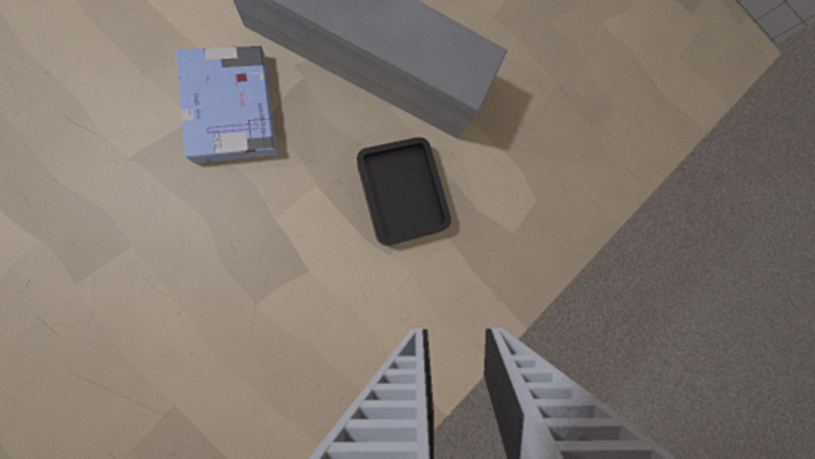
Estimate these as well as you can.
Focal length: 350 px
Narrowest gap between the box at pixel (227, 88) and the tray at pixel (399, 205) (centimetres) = 5.5
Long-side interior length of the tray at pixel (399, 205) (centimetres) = 6.1
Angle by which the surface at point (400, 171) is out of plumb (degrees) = 90
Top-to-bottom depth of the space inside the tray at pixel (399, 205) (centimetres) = 0.8
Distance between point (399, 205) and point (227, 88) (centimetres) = 13.9
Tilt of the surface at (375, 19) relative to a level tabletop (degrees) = 0
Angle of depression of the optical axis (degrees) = 78
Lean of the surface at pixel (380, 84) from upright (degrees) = 0
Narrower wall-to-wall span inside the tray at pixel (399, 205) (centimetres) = 4.5
